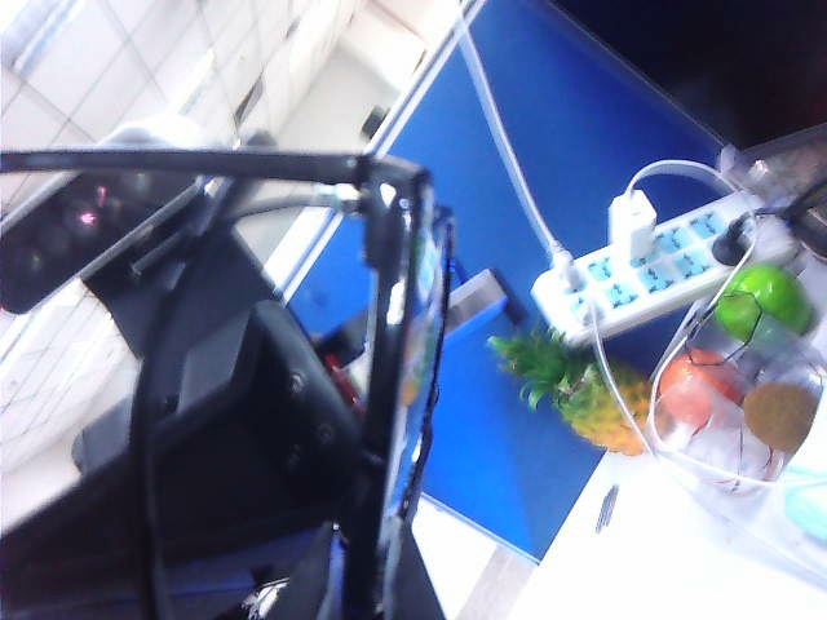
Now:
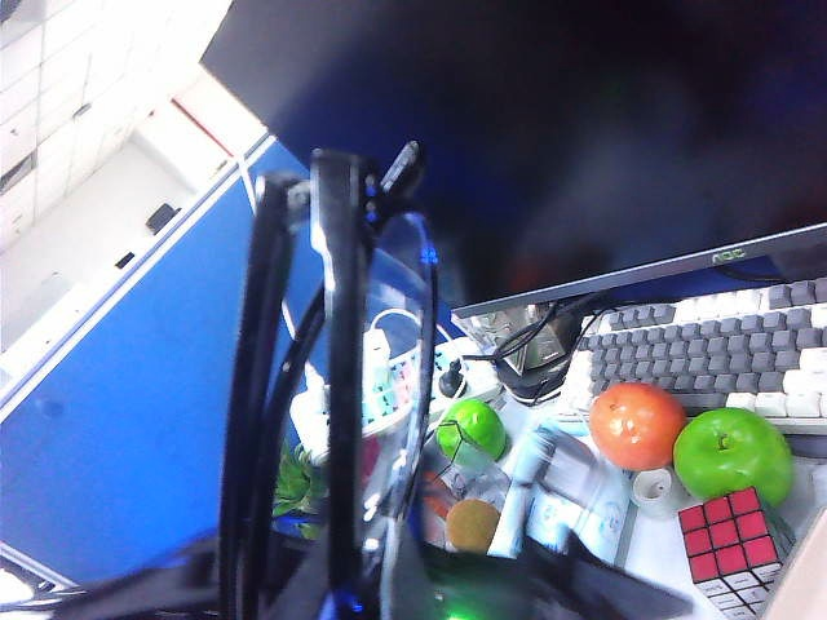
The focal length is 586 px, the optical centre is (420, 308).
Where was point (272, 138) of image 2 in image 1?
out of view
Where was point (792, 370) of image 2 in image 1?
out of view
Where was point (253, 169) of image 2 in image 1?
[473, 28]
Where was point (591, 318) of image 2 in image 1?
out of view
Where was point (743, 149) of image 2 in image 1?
out of view
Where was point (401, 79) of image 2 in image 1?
out of view
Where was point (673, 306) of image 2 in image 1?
out of view
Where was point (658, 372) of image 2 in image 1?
out of view
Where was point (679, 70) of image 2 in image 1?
out of view
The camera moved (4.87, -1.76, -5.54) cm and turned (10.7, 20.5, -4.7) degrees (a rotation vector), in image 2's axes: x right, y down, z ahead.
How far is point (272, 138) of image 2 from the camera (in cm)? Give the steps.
In image 1: out of view, so can't triangulate
Depth by eye ~ 81.0 cm
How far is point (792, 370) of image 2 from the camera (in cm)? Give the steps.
In image 1: out of view, so can't triangulate
Depth by eye ~ 46.8 cm
